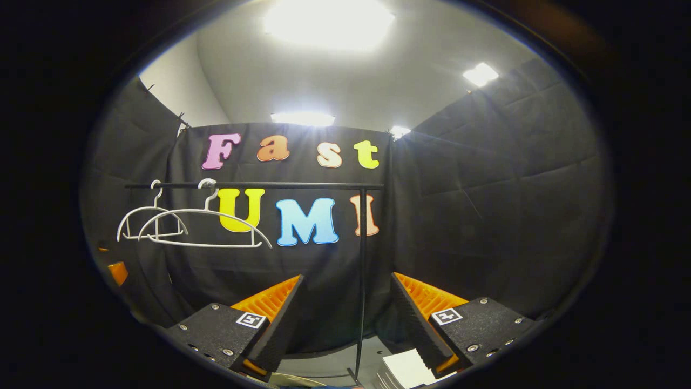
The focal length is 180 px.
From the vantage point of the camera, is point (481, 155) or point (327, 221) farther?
point (327, 221)

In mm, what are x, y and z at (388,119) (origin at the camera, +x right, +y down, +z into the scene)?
(745, -1592, 2693)

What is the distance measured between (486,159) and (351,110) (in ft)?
8.098

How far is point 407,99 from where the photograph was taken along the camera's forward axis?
6.902 ft

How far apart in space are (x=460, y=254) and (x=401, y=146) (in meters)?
0.957

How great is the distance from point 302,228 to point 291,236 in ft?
0.280

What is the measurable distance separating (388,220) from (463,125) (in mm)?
795

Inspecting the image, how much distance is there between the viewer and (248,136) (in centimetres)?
104.8

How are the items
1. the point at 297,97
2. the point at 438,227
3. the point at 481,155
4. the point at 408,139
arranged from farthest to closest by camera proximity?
1. the point at 297,97
2. the point at 408,139
3. the point at 438,227
4. the point at 481,155

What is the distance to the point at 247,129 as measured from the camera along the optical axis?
1058mm

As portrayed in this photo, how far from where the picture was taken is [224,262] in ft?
2.165

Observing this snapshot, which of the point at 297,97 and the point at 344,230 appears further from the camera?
the point at 297,97

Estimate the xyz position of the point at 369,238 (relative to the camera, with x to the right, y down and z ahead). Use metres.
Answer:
(0.142, 0.281, 1.043)

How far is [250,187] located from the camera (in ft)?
1.218

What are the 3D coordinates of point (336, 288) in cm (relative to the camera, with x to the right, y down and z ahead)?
(-6.3, 60.4, 89.6)

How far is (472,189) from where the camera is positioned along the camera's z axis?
637 millimetres

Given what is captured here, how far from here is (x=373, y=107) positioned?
2411mm

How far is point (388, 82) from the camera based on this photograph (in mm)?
1793

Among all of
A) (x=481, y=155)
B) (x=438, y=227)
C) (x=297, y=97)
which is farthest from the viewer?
(x=297, y=97)

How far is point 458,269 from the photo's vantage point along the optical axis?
62.6cm

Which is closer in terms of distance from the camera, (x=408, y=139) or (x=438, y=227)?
(x=438, y=227)

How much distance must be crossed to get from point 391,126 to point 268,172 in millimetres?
2669

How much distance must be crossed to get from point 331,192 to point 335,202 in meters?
0.081
